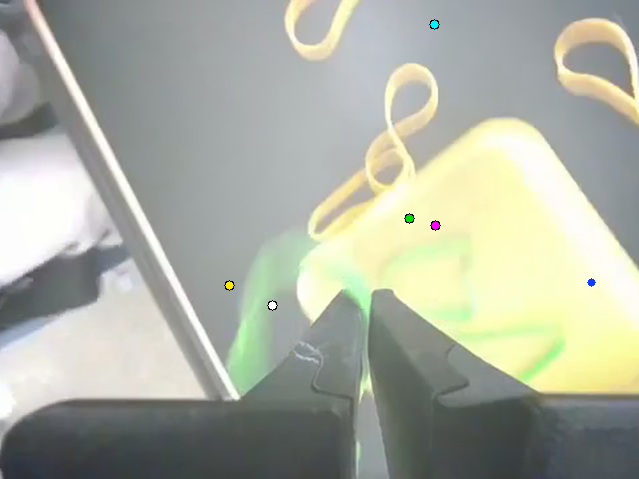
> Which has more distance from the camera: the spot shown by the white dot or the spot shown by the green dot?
the spot shown by the white dot
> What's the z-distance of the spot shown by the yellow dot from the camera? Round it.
~30 cm
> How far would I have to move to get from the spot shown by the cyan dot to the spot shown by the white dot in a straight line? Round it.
~20 cm
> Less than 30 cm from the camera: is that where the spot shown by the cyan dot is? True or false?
true
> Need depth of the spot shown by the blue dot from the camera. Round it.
~23 cm
